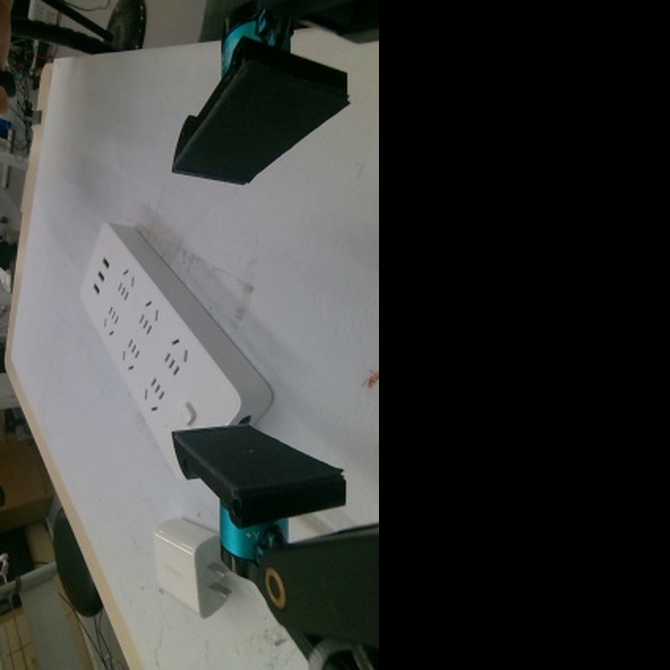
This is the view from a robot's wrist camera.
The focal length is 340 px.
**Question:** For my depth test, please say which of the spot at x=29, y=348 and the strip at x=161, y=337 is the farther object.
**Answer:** spot at x=29, y=348

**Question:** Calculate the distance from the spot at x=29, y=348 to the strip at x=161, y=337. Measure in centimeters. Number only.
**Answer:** 41.0

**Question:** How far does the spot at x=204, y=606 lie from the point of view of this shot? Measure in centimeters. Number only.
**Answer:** 22.4

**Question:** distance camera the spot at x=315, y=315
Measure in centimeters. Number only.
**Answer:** 18.8

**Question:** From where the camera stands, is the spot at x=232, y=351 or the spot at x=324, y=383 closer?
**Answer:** spot at x=324, y=383

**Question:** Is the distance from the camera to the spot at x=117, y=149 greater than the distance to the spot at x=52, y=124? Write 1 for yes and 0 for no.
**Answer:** 0

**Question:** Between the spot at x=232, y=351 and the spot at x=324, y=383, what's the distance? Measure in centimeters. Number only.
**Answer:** 6.0

